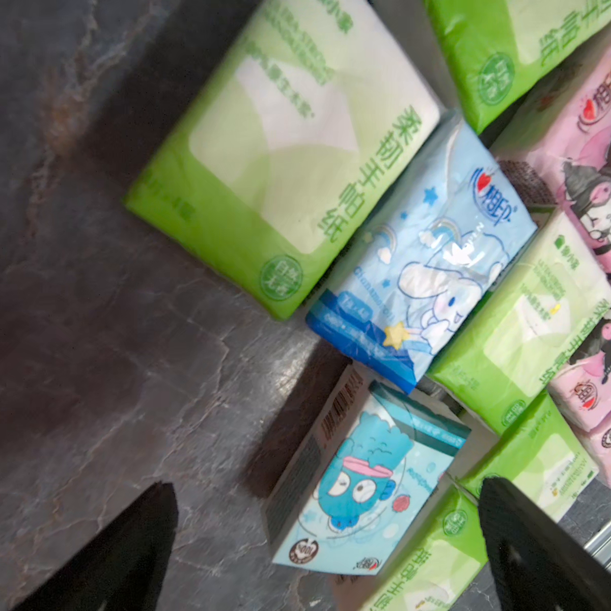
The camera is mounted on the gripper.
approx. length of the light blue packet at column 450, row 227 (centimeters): 7.2
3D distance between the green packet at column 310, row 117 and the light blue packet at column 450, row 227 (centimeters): 5.1
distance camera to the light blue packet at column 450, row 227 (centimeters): 10.5
